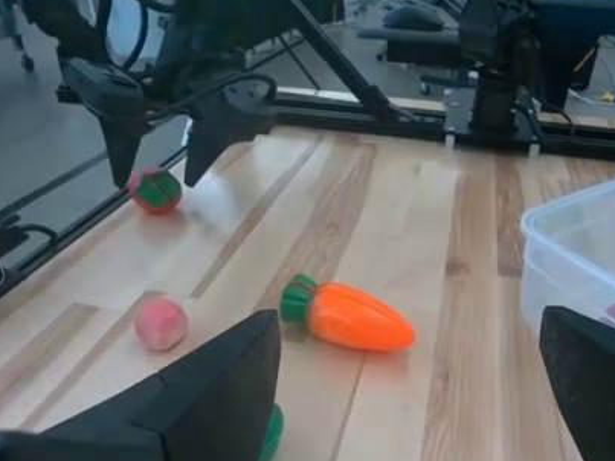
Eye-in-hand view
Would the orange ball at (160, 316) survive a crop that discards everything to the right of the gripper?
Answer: yes
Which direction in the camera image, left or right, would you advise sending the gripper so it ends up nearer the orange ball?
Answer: left
